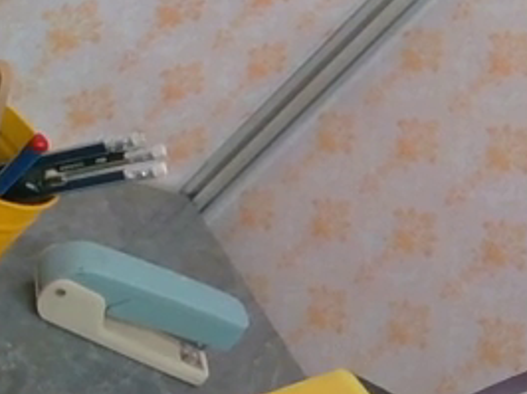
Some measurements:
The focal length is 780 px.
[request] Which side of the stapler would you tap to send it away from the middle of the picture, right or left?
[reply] right
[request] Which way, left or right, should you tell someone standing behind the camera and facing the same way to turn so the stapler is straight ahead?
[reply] left
